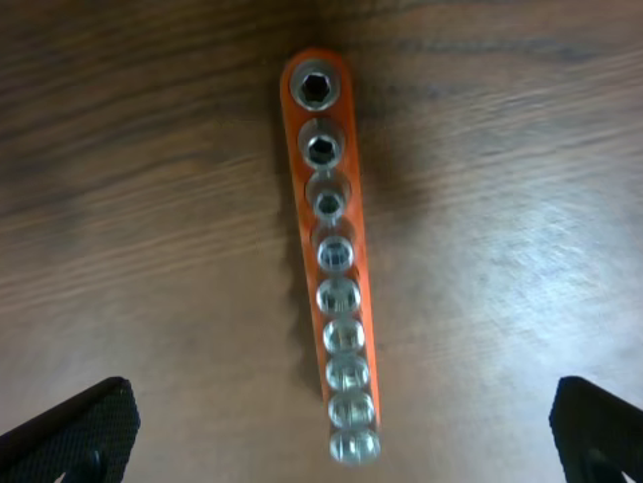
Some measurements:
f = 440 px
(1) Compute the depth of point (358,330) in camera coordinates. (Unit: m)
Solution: 0.120 meters
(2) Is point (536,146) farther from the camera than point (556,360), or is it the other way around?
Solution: Point (556,360)
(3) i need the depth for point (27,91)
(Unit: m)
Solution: 0.110 meters
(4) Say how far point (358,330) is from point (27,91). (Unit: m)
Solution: 0.105 meters
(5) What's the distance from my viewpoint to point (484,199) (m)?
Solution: 0.122 meters
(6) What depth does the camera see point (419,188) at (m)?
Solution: 0.121 meters
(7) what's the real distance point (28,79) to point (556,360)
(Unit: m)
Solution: 0.179 meters
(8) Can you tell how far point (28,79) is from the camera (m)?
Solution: 0.109 meters
